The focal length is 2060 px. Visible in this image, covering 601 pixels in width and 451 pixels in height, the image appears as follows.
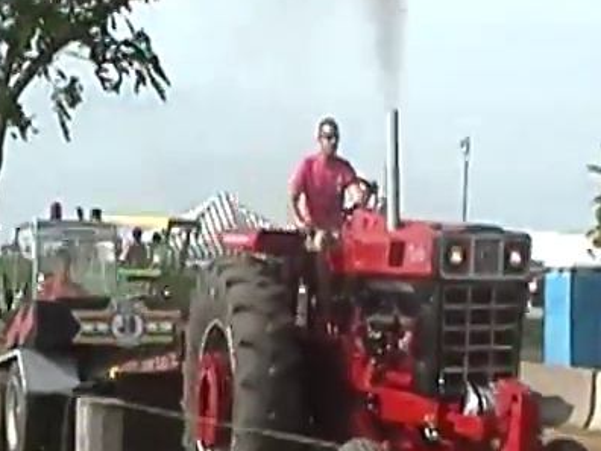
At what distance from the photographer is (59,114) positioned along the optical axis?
36193 millimetres

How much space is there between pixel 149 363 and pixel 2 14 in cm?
2195

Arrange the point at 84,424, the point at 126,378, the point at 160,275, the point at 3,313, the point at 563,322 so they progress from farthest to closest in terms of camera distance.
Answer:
the point at 563,322, the point at 3,313, the point at 160,275, the point at 126,378, the point at 84,424

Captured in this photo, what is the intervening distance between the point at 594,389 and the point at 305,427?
11.6 metres

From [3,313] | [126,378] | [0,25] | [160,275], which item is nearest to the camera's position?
[126,378]

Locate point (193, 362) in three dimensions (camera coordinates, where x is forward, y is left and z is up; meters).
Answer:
(12.33, 0.64, -0.82)

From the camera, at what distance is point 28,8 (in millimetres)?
34894

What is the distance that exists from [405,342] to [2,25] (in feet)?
82.8

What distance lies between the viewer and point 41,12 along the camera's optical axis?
34.8 metres

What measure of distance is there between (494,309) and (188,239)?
841cm

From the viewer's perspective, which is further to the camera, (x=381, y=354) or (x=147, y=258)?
(x=147, y=258)

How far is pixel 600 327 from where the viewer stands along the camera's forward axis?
98.5 feet

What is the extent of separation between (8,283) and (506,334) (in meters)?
11.7

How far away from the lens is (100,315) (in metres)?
16.5

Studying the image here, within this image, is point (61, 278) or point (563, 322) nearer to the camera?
point (61, 278)

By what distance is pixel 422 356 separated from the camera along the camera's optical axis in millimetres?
11211

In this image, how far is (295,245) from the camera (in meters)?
11.7

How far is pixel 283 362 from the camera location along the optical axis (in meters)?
11.2

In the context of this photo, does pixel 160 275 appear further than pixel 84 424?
Yes

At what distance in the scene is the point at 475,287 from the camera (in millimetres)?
11149

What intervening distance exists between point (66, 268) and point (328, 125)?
6.65 m

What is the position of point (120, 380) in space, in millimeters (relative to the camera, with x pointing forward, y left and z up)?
(13867, 1210, -1042)

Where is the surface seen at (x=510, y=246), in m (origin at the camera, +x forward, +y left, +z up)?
(11.16, -1.14, -0.12)
